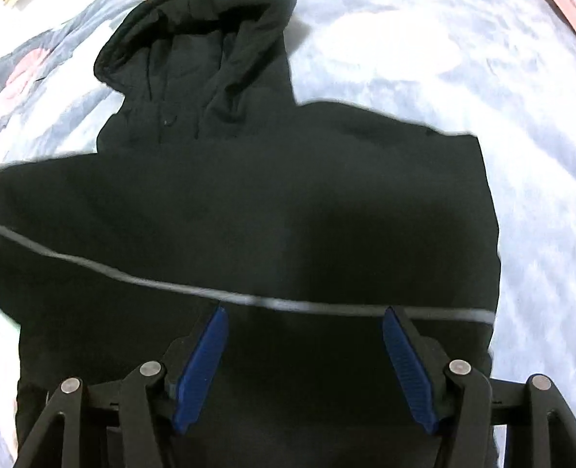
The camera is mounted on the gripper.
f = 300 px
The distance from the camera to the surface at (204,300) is 19.7 cm.
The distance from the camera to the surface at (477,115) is 23.6 cm.
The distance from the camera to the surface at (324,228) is 20.1 cm.
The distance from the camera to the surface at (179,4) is 27.1 cm.
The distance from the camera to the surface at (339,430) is 15.3 cm.
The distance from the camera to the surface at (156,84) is 30.3 cm.
